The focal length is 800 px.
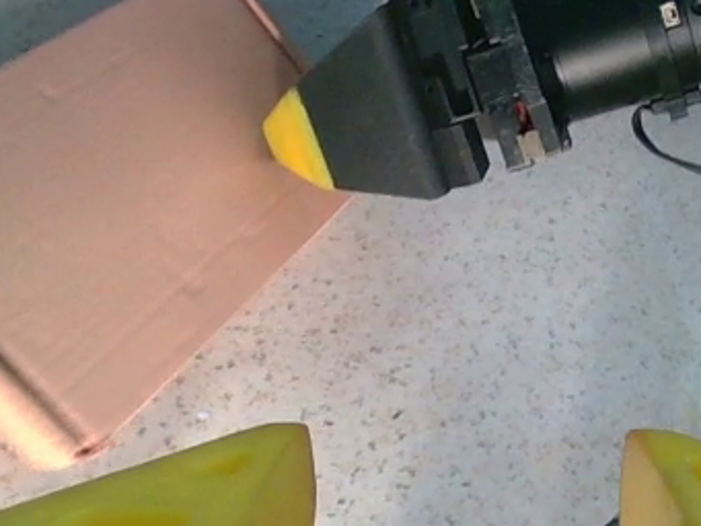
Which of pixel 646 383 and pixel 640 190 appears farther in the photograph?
pixel 640 190

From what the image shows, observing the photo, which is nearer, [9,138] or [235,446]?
[235,446]

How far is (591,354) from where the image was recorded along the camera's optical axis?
1.386 ft

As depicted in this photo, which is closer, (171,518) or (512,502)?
(171,518)

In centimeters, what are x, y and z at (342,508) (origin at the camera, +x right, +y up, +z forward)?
(-0.2, -9.4, 32.3)

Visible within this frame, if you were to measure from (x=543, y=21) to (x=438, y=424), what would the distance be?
7.48 inches

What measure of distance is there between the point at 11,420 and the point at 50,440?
0.056 feet

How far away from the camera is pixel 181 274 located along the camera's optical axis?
0.259 metres

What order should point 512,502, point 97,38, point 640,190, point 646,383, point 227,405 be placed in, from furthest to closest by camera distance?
point 640,190 → point 646,383 → point 512,502 → point 227,405 → point 97,38

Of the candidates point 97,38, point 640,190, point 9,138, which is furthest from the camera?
point 640,190

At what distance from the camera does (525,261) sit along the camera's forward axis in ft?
1.343

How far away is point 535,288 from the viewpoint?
0.410m

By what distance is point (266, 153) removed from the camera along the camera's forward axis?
285 mm

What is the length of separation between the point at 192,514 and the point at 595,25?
20.0 cm

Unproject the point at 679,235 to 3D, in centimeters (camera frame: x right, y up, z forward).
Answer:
(21.2, 1.7, 49.5)

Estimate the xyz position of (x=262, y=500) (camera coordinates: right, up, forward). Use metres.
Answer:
(-0.008, -0.021, 0.077)

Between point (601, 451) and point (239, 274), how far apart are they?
23.7cm

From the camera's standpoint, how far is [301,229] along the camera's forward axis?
0.286 meters

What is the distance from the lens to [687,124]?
0.534 metres

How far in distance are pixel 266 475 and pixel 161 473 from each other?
1.0 cm

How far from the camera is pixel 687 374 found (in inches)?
18.40

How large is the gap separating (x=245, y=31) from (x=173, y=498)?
0.785ft

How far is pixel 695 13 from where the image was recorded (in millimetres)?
221
